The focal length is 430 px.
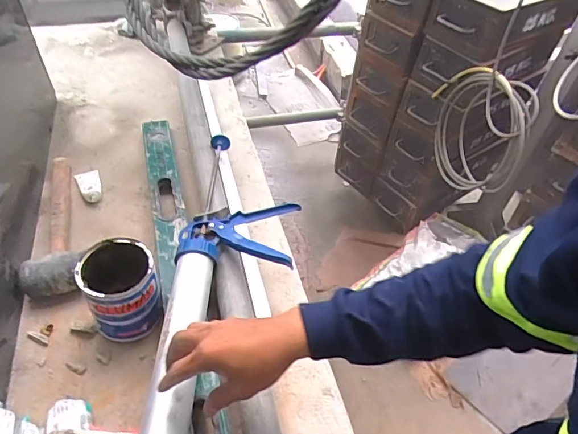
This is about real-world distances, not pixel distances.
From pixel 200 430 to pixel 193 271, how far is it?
210mm

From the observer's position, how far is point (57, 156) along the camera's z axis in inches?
35.73

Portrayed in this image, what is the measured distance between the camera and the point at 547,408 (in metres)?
1.24

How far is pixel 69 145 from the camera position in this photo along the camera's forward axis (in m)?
0.95

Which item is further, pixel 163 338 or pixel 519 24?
pixel 519 24

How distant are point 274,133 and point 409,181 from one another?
94.6 centimetres

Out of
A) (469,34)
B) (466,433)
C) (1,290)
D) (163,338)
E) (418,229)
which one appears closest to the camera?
(163,338)

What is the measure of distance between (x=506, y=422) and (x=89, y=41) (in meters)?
1.72

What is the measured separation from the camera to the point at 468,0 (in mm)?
1184

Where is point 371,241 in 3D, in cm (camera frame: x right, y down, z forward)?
(34.3, 10.3, 177.8)

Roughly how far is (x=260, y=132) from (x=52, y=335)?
166.6 cm

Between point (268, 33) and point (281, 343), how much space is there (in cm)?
156.1

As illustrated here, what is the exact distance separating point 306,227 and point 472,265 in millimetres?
1459

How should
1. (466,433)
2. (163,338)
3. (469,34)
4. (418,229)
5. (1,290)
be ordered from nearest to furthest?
(163,338)
(1,290)
(469,34)
(466,433)
(418,229)

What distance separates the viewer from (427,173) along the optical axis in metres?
1.50

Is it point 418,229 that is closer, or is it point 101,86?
point 101,86

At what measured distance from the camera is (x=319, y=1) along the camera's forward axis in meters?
0.28

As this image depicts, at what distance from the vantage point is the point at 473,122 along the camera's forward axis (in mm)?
1385

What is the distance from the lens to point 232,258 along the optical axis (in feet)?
2.27

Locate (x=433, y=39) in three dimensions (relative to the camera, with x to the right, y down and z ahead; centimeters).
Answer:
(41.3, -50.6, 122.4)

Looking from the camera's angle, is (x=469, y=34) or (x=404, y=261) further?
(x=404, y=261)

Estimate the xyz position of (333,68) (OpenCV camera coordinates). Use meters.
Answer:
(0.268, -0.892, 2.572)

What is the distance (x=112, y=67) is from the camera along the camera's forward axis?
3.970ft
